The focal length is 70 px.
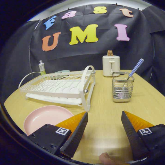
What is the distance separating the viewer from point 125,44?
0.616 metres

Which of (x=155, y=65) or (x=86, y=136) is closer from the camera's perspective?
(x=86, y=136)

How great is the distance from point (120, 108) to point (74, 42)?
0.860 meters

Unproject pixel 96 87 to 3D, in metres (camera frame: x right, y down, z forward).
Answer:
(0.074, 0.032, 0.390)

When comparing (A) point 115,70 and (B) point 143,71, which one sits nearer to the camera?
(A) point 115,70

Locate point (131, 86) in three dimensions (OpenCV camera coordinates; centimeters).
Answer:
(16.0, 1.6, 20.4)

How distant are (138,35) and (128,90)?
0.872 metres

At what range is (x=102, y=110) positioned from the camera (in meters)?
0.219

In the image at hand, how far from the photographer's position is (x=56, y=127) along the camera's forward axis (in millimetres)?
76

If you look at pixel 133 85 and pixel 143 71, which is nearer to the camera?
pixel 133 85

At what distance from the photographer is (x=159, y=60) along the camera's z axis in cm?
43.7

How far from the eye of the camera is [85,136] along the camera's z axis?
0.432ft

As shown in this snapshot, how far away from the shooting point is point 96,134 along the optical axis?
5.22 inches

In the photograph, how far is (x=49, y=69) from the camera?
3.069 ft

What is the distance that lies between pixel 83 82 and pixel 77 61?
0.664 m

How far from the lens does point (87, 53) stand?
2.508 feet

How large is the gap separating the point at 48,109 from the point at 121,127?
0.806 feet
